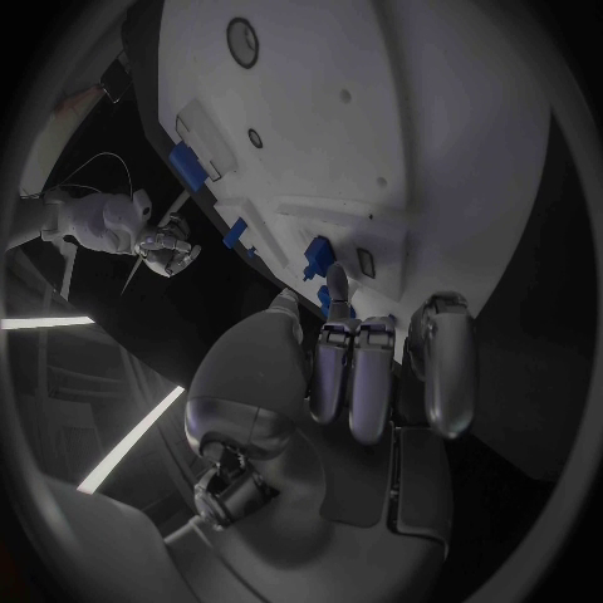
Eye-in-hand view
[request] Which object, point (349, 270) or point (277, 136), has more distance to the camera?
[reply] point (349, 270)
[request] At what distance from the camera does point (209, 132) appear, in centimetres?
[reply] approx. 11.1 centimetres
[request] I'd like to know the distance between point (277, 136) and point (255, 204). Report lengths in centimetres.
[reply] approx. 12.1 centimetres
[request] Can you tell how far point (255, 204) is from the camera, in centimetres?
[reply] approx. 18.8 centimetres
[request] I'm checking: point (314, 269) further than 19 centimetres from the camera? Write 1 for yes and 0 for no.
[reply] 0
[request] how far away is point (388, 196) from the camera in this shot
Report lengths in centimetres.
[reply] approx. 6.3 centimetres
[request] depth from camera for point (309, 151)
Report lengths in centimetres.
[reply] approx. 7.3 centimetres
